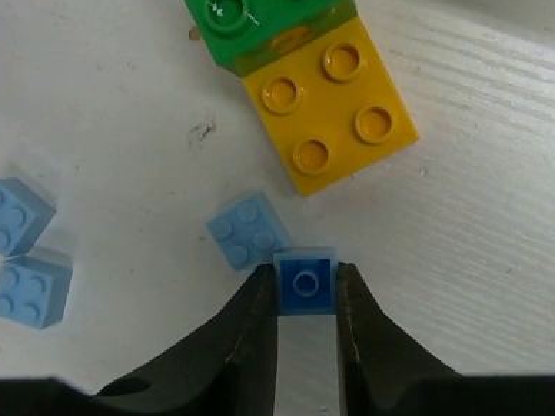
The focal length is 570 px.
how wide the yellow brick at (331, 107) is in centimeters?
3 centimetres
Which is closer to the camera if you compare the blue brick at (9, 218) and the yellow brick at (331, 107)?
A: the blue brick
B: the yellow brick
B
The blue brick at (9, 218) to the yellow brick at (331, 107), how far?
A: 9 centimetres
B: 7 centimetres
A
